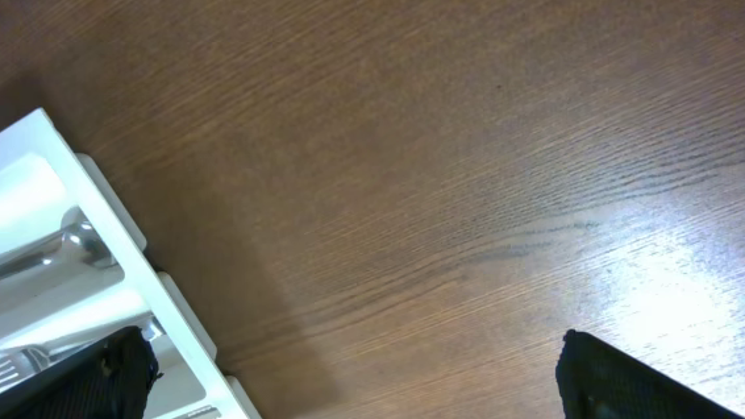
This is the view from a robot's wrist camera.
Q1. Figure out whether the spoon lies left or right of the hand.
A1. left

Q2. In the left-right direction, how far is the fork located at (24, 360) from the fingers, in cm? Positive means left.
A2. 29.8

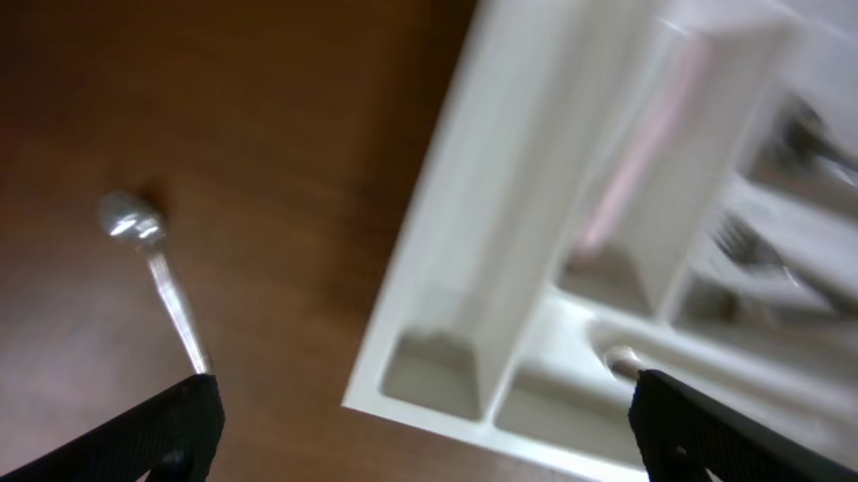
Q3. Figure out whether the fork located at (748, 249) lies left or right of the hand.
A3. right

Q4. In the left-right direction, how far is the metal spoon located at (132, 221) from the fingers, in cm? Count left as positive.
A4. 19.3

